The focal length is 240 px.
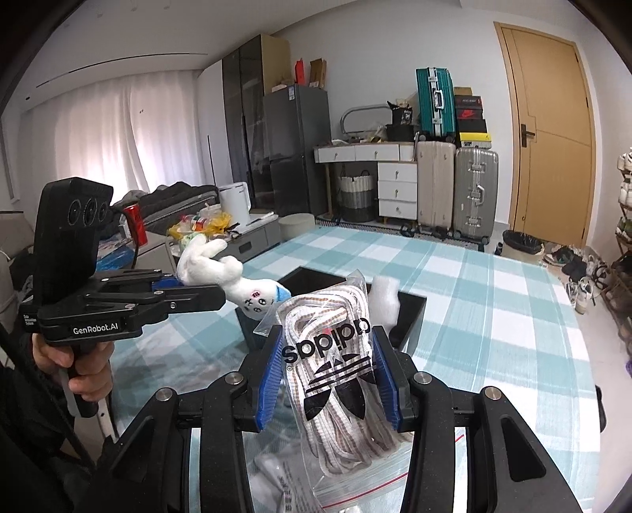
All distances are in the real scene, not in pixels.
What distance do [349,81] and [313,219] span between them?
174.5cm

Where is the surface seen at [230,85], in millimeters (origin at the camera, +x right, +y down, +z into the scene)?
(-1368, -2635, 2448)

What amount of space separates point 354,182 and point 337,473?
7.832ft

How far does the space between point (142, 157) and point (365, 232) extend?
355.0cm

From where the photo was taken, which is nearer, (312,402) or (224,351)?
(312,402)

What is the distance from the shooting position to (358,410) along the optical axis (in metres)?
0.085

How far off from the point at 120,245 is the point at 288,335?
1.095 metres

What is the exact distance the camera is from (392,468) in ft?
0.510

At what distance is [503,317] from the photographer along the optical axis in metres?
0.313

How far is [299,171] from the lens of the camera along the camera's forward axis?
8.023ft

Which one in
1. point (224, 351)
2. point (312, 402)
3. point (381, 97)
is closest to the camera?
point (312, 402)

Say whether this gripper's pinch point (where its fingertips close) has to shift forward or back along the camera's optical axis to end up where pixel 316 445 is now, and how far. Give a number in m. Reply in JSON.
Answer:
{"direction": "back", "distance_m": 0.052}

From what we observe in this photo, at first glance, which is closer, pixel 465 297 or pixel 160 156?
pixel 465 297

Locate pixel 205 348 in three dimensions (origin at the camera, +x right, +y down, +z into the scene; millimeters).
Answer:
(-179, 112, 312)

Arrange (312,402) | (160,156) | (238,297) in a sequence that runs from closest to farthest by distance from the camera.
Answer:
(312,402) < (238,297) < (160,156)

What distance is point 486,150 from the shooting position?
4.763ft

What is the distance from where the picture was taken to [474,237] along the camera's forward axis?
5.813 feet

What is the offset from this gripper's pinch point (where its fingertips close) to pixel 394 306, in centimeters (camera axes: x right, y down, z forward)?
(7.1, 0.1, 12.2)

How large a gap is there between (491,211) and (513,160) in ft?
2.129

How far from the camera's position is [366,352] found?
0.292 ft

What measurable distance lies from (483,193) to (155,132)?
408.1cm

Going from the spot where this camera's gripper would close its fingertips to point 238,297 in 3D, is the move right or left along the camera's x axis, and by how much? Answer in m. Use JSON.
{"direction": "left", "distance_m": 0.058}

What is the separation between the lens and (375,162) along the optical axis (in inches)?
85.51

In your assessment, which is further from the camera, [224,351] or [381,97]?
[381,97]

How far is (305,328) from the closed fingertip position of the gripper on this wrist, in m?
0.041

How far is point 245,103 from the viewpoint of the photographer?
249.7cm

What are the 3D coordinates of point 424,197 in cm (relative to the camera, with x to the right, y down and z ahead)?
(84.4, -64.3, 190.7)
